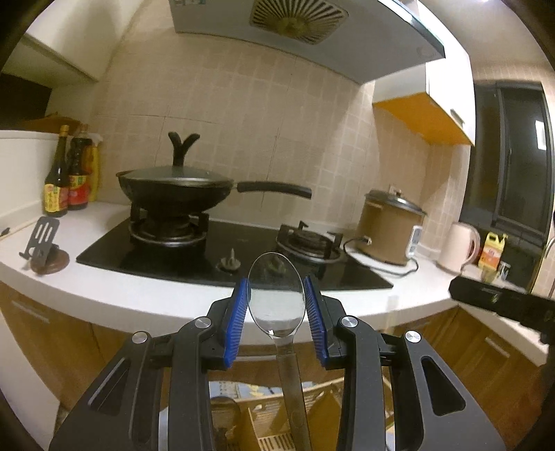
* **range to the spot at pixel (411, 127):** 926 mm
* **line length the spot at pixel (251, 212) to the spot at pixel (411, 127):** 1002 mm
* **the spot at pixel (264, 204) depth from viewpoint:** 858 mm
* **the spot at pixel (251, 212) depth (from camera):** 851 mm
* **camera-to-spot at pixel (419, 135) distance:** 975 mm
* **depth at the spot at pixel (216, 329):** 79 mm
* **measured depth of the spot at pixel (202, 61):** 606 mm
